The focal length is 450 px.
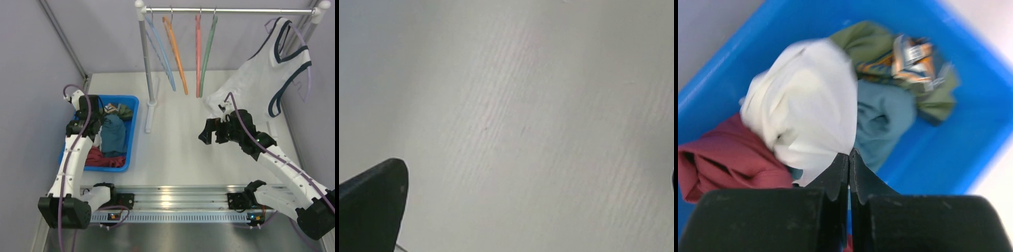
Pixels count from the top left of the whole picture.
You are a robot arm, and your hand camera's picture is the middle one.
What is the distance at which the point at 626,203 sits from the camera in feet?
0.961

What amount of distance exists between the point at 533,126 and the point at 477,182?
6.5cm

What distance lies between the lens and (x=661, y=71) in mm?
279

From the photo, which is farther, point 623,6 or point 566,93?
point 566,93

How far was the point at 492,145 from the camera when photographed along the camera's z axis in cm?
34.3

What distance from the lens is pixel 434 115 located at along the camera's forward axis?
36.9 centimetres

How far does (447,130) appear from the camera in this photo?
0.363 meters

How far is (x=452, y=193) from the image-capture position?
36.2 cm

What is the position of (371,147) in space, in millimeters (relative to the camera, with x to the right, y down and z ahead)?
(-117, 19, 404)

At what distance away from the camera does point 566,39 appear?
31.1cm

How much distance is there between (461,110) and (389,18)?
10.8 cm

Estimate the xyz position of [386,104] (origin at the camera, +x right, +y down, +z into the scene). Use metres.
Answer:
(-0.102, -0.019, 0.394)

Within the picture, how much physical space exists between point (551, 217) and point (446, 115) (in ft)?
0.382

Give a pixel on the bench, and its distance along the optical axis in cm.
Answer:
(561,36), 31.2 cm

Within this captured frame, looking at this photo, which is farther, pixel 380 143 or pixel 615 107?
pixel 380 143

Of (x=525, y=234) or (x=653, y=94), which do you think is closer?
(x=653, y=94)

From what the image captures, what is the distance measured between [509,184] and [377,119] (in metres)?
0.139

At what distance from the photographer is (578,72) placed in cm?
30.7
